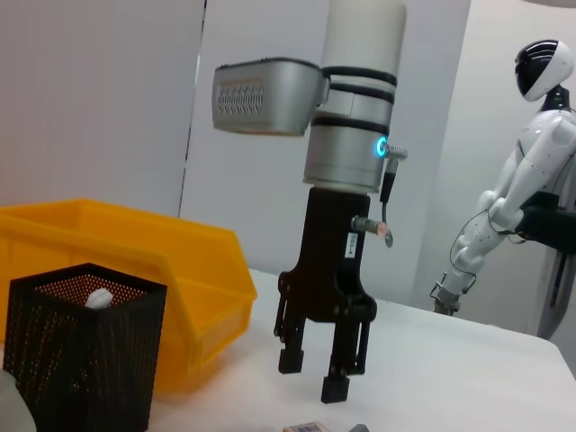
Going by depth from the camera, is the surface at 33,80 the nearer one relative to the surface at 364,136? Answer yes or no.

No.

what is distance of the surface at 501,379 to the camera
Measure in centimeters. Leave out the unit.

59.6

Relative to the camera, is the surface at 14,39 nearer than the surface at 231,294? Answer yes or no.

No.

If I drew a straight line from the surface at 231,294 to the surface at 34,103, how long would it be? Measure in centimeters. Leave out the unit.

35.3

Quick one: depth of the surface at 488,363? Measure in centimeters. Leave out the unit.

63.9

